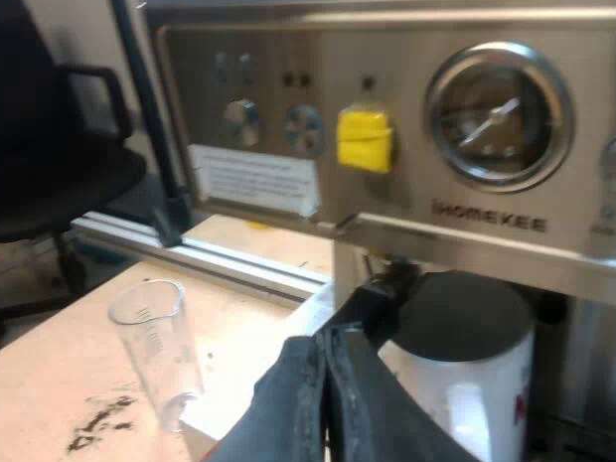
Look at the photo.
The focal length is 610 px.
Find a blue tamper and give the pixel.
I can't see the blue tamper here.
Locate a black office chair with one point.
48,170
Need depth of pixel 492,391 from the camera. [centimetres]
29.2 cm
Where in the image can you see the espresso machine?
385,51
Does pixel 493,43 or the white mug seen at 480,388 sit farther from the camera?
the white mug seen at 480,388
